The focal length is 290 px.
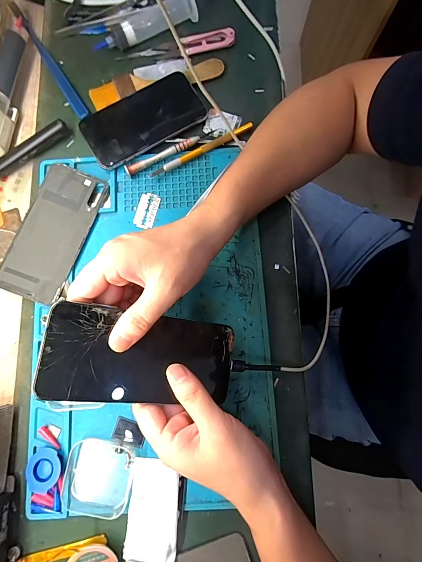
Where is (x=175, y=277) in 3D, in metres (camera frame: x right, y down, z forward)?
(-0.027, -0.002, 0.219)

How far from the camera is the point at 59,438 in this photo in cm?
29.5

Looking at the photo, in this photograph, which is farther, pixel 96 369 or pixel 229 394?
pixel 229 394

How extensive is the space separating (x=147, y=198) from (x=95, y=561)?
36.1cm

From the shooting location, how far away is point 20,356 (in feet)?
1.036

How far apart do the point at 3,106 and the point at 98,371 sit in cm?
33.1

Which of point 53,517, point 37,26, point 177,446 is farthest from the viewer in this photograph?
point 37,26

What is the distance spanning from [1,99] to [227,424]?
420mm

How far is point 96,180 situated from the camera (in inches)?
13.28

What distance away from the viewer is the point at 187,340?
0.848ft

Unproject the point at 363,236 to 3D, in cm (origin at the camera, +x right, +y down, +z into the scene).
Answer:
(28.6, -8.4, 55.0)

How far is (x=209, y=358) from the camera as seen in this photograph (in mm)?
263

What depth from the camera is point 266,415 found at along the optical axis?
0.295 m

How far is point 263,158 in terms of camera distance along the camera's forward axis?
26.9cm

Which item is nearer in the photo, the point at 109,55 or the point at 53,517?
the point at 53,517

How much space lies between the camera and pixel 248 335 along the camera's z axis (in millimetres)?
310

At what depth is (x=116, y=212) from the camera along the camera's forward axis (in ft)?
1.102

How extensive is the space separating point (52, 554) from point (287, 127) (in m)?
0.464

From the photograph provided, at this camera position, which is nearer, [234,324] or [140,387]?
[140,387]

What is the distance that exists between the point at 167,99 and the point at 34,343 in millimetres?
316

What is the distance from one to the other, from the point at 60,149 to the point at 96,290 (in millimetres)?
231

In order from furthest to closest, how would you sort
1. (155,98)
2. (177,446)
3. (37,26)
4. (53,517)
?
1. (37,26)
2. (155,98)
3. (53,517)
4. (177,446)

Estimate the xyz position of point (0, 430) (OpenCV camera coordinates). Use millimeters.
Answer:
(-201, 144, 281)
